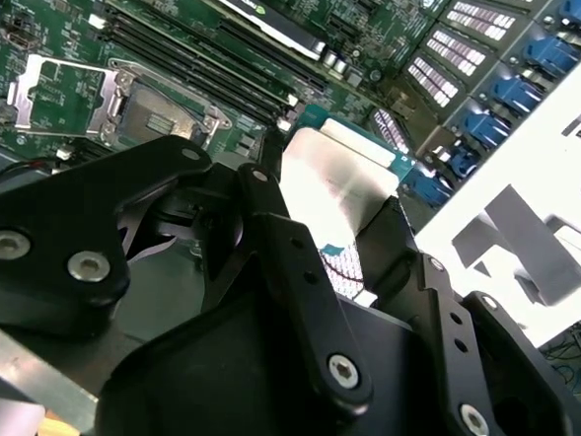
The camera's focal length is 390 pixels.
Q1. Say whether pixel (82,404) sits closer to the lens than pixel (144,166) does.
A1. Yes.

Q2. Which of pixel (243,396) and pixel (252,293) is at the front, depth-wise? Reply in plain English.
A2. Looking at pixel (243,396) and pixel (252,293), what sits nearer the lens is pixel (243,396).

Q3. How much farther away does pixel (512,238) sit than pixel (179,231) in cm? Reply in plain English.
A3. How much farther pixel (512,238) is than pixel (179,231) from the camera: 21.1cm.

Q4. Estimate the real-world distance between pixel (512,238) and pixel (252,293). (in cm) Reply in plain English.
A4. The direct distance between pixel (512,238) and pixel (252,293) works out to 30.3cm.

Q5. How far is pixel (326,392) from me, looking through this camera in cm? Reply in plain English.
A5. The z-distance from the camera to pixel (326,392) is 6.1cm.

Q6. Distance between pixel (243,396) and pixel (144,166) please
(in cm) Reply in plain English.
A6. Pixel (144,166) lies at a distance from pixel (243,396) of about 6.2cm.

